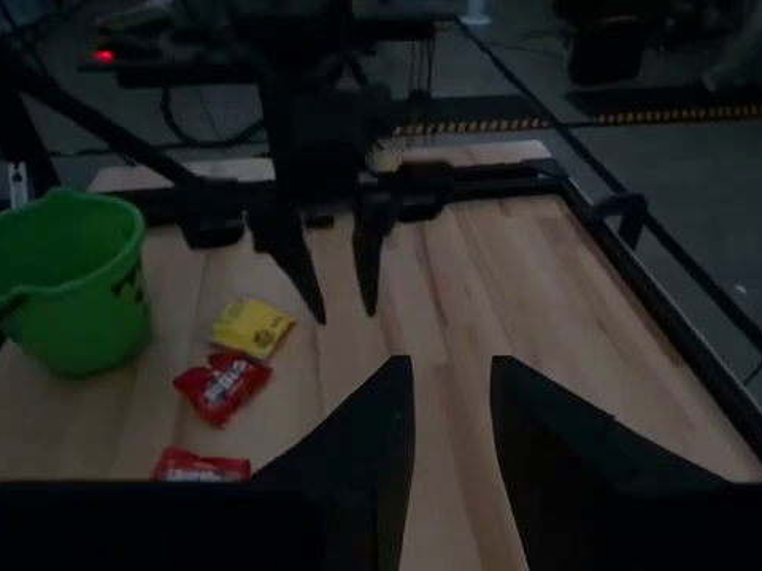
- If the image were cropped to keep only x < width / 2, would the red packet at (218, 386) be cut out?
- no
- If a camera's view just spans the red packet at (218, 386), would the green bucket at (42, 267) at that same distance fit inside it too?
- no
- To tow the green bucket at (42, 267) closer to the centre of the photo, which side of it should the rope be tied to, right or left?
- right
- To photograph it on a seamless paper sweep, which of the yellow candy packet at (253, 325) or the green bucket at (42, 267) would need the shorter sheet?
- the yellow candy packet
